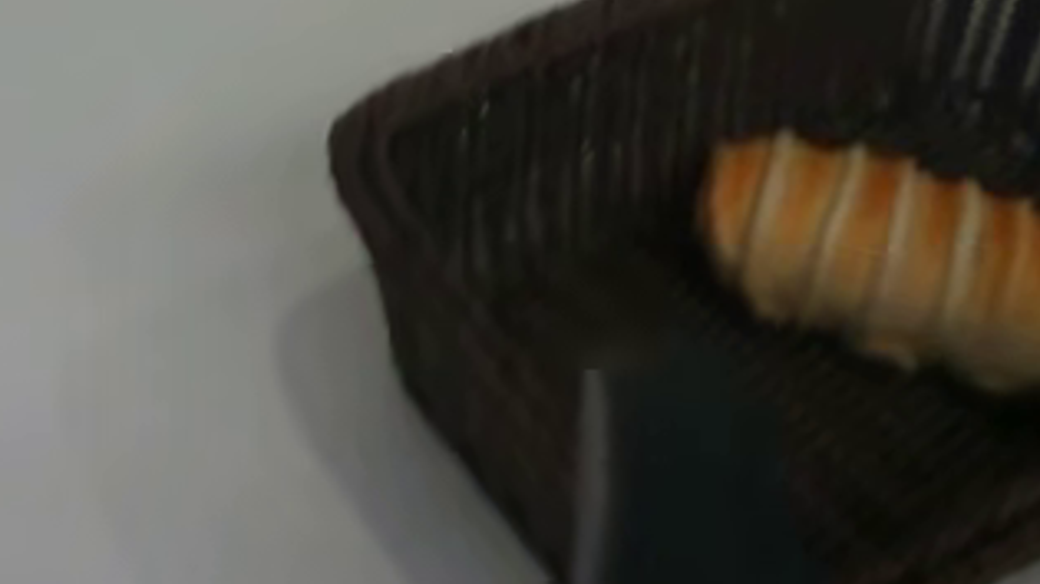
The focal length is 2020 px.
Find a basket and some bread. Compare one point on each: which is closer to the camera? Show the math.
Basket: at (457, 364), depth ~ 54.4 cm
Bread: at (952, 272), depth ~ 60.3 cm
Depths: 54.4 < 60.3
Closer: basket
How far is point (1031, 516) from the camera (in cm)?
49.8
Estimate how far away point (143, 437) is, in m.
0.608
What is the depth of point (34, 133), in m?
0.690
